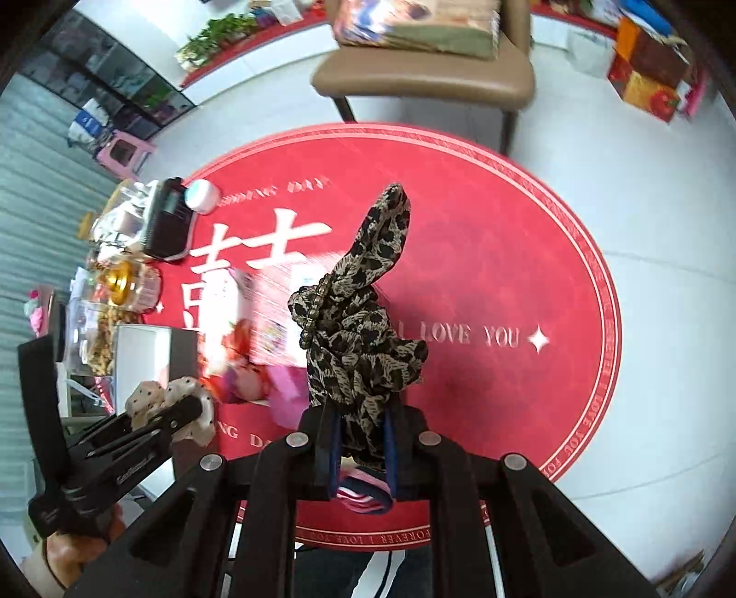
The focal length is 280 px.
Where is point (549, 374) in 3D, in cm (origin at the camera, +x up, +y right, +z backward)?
(-7.2, 22.5, -27.8)

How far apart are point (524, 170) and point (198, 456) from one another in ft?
2.133

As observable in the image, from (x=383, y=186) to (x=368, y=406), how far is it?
35.4 centimetres

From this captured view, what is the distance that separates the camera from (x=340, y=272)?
116 mm

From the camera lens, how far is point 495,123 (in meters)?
0.787

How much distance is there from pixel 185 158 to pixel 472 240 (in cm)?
181.1

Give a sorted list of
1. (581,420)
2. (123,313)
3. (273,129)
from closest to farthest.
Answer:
(581,420)
(123,313)
(273,129)

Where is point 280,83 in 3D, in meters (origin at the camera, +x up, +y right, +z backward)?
(1.331, -0.460, -1.175)

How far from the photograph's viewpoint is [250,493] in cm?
5.6

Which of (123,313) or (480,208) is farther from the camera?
(123,313)

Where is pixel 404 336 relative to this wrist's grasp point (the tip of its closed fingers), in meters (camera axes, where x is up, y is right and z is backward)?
(0.010, 0.052, -0.209)

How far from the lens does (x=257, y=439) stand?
14.78 inches

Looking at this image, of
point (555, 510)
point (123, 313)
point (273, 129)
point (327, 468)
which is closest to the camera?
point (555, 510)

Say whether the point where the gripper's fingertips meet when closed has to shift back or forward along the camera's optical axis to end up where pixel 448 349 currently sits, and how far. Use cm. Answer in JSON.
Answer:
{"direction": "forward", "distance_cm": 19.1}

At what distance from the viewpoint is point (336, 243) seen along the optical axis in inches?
15.17

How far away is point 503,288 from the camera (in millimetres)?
311

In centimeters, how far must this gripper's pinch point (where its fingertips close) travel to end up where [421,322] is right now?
21.9

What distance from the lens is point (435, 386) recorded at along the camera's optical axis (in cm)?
31.8

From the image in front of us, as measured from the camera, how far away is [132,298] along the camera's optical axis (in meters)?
0.430

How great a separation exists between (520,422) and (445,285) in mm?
192

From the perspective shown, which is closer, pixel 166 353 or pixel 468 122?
pixel 166 353

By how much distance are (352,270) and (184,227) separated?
0.531 metres

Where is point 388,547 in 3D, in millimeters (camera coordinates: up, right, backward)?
(-326, 39, -295)

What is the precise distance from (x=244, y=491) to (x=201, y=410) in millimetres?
187

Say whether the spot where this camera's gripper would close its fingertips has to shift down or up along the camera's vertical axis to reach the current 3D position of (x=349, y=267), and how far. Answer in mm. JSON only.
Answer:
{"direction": "up", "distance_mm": 56}

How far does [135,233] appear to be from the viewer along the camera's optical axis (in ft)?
1.292

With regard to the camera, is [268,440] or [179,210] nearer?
[268,440]
